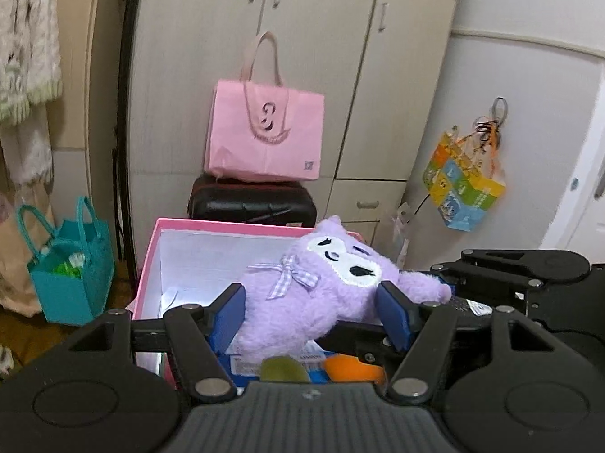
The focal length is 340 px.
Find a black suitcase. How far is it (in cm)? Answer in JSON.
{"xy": [223, 200], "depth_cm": 86.8}
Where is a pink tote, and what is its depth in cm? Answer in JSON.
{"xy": [266, 132], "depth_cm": 90.1}
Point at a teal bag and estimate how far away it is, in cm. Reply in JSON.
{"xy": [70, 300], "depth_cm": 69.5}
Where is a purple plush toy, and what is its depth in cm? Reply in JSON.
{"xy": [328, 275], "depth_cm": 15.8}
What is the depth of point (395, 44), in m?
1.017
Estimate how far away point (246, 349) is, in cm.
14.1
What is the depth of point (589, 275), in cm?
13.2
